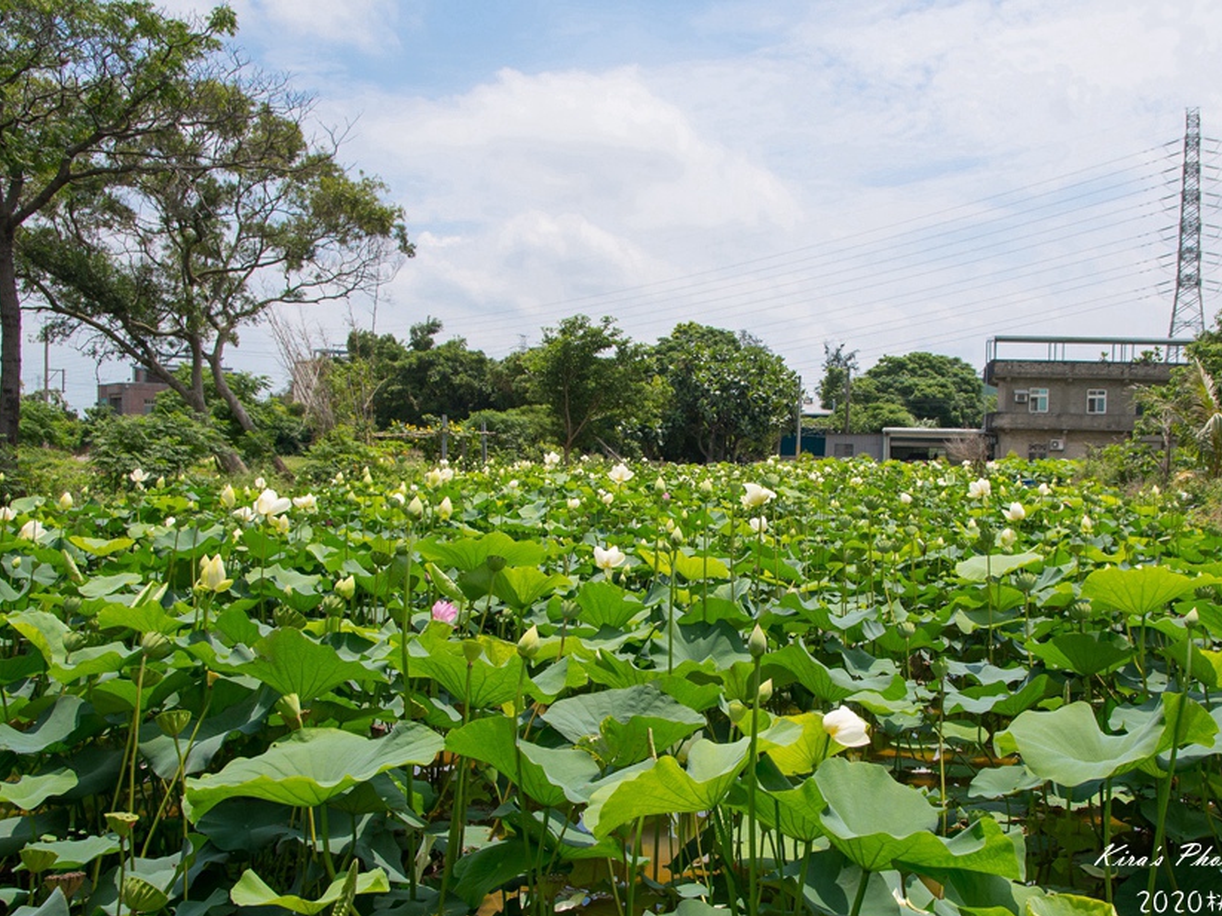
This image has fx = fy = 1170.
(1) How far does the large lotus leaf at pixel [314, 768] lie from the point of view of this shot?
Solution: 2292 millimetres
